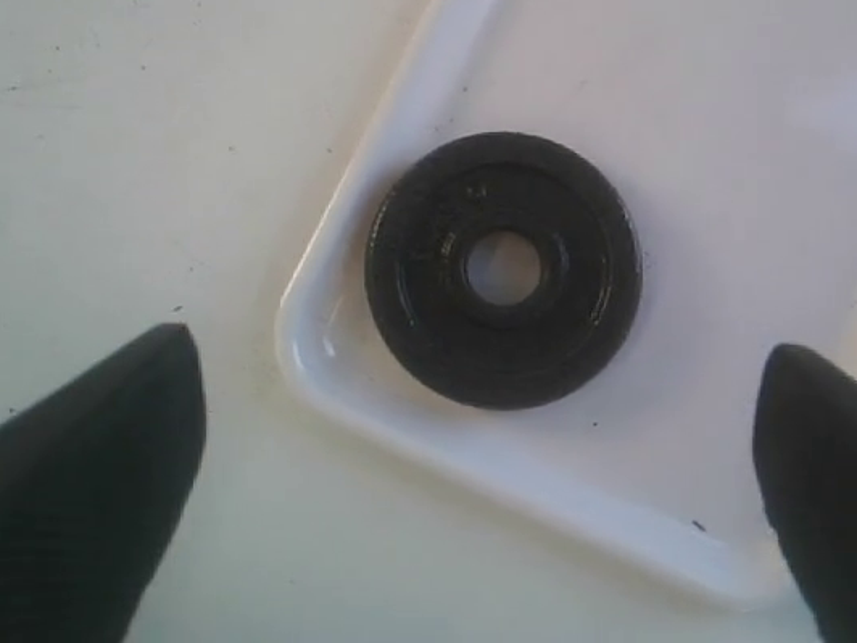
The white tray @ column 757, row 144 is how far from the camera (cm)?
28.5 centimetres.

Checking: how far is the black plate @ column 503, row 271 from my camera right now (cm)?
Depth: 27.0 centimetres.

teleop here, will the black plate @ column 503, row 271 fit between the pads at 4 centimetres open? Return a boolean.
False

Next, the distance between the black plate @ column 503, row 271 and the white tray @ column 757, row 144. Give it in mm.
That's roughly 103 millimetres.

